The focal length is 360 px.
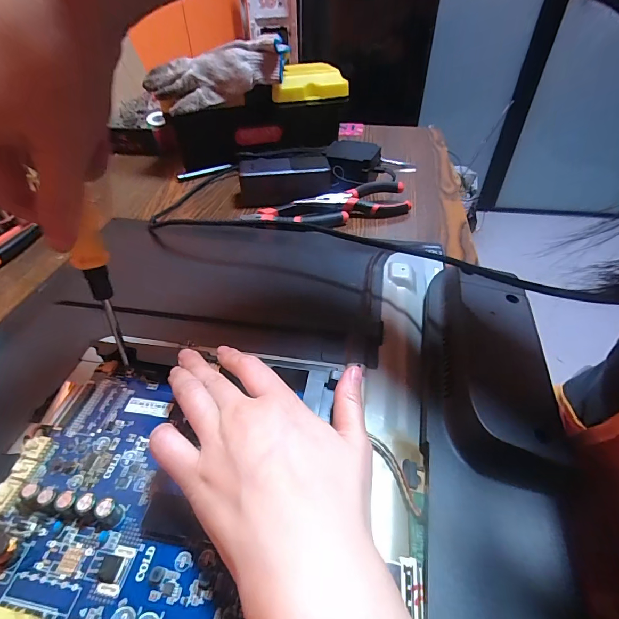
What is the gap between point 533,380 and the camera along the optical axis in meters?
0.25

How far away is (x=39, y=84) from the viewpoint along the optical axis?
0.15 meters

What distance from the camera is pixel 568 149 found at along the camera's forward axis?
5.222ft

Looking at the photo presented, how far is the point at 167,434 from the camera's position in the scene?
6.91 inches

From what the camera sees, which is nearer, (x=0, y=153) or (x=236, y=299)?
(x=0, y=153)

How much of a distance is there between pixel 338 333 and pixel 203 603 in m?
0.19

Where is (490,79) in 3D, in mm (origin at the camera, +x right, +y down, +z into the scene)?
(719, -916, 1469)

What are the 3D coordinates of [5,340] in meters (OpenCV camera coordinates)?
(-0.263, 0.027, 0.311)

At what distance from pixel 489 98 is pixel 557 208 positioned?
635 millimetres

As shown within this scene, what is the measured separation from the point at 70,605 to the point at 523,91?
1.70 metres

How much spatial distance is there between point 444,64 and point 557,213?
0.89 meters

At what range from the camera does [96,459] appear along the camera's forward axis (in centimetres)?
21.1

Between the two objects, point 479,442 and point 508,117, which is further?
point 508,117

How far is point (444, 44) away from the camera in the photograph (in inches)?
49.70

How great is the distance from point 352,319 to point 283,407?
0.14 m

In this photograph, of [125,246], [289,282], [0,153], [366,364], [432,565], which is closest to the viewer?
[0,153]

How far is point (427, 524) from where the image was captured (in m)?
0.20

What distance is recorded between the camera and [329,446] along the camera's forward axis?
168 mm

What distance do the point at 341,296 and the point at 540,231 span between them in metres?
1.67

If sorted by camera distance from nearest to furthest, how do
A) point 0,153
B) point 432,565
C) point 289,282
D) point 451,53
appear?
point 0,153
point 432,565
point 289,282
point 451,53

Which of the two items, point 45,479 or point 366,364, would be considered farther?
point 366,364

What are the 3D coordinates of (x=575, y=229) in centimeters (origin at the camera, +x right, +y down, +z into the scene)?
(116.2, -34.7, 161.2)

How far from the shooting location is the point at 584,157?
1.61 m
